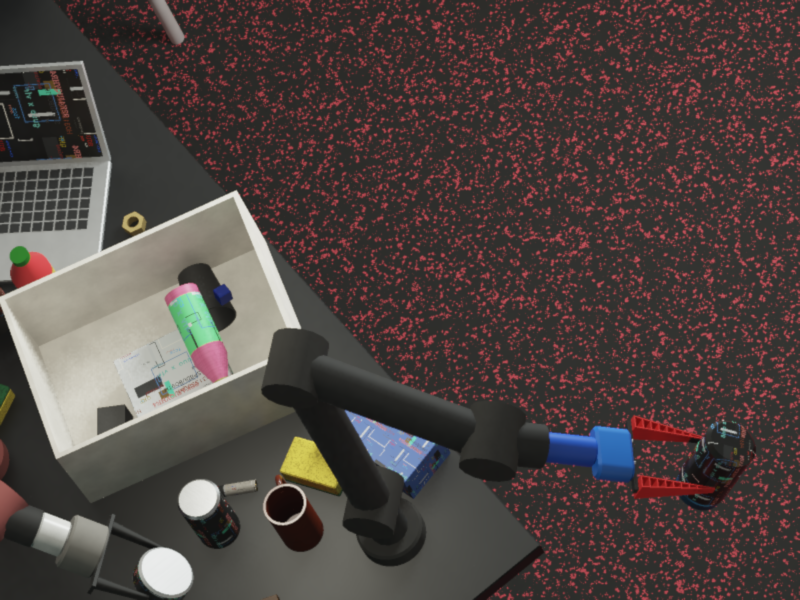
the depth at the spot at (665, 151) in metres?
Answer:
6.45 metres
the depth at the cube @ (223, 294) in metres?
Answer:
5.34 metres
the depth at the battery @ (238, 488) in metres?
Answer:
5.27 metres
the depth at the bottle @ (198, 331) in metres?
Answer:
5.28 metres
